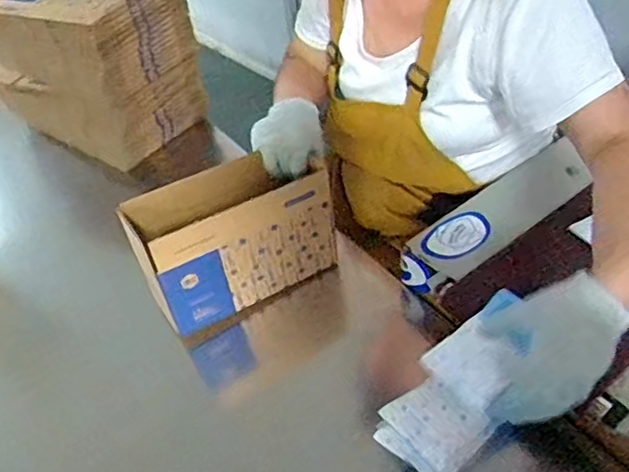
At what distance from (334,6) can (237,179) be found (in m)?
0.289

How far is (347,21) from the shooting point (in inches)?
33.54

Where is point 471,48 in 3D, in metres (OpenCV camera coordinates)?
(0.185, -0.221, 0.702)

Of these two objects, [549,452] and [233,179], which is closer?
[549,452]

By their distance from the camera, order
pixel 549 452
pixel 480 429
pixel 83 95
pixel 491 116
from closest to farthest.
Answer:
pixel 480 429, pixel 549 452, pixel 491 116, pixel 83 95

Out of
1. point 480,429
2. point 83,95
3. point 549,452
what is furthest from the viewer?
point 83,95

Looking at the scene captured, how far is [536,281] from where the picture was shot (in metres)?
0.684

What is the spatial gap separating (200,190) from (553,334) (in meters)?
0.465

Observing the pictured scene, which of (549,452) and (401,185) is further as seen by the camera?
(401,185)

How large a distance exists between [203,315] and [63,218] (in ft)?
1.250

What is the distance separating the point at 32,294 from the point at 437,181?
65.6 cm

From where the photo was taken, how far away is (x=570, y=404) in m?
0.584

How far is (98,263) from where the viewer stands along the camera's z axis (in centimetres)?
99.6

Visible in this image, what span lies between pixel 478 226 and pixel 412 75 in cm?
21.6

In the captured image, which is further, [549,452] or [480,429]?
[549,452]

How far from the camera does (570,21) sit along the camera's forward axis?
65.0 cm

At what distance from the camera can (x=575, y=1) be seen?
2.074ft

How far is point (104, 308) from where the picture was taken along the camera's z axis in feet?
3.212

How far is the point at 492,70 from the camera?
69.7 cm

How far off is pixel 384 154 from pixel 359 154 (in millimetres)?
55

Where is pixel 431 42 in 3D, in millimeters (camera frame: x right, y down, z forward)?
(143, -237, 730)

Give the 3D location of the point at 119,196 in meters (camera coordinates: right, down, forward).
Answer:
(-0.346, -0.070, 1.093)

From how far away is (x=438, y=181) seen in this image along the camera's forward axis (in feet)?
2.943
